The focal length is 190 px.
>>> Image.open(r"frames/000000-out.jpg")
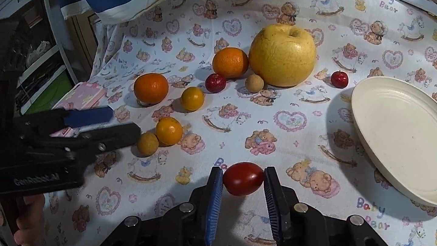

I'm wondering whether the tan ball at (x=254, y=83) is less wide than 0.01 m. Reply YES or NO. NO
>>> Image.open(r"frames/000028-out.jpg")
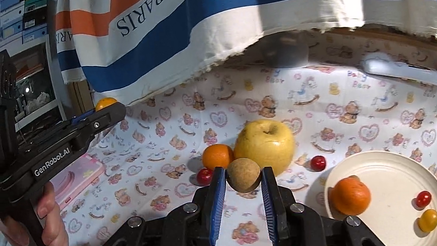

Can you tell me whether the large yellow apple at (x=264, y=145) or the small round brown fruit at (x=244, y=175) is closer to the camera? the small round brown fruit
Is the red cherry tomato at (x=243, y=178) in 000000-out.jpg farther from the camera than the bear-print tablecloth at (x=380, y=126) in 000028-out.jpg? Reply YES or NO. NO
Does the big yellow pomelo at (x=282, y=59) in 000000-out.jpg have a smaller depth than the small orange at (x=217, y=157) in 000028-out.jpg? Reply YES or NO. YES
